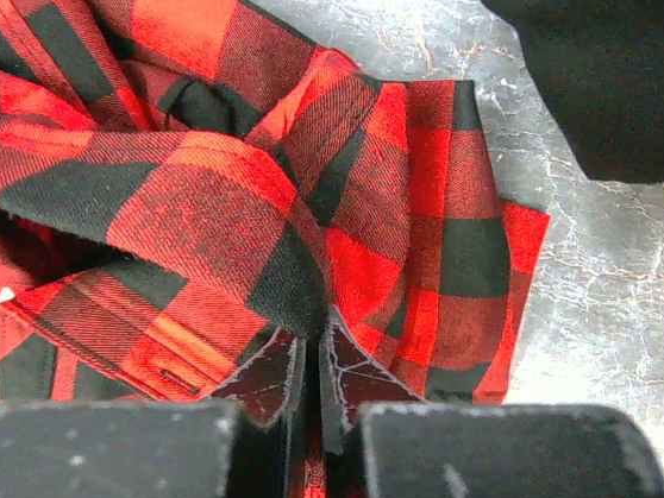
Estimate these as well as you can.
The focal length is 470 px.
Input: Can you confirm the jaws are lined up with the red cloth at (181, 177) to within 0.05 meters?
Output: no
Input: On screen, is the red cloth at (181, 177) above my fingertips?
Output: yes
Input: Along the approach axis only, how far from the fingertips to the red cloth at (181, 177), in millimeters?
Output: 8 millimeters
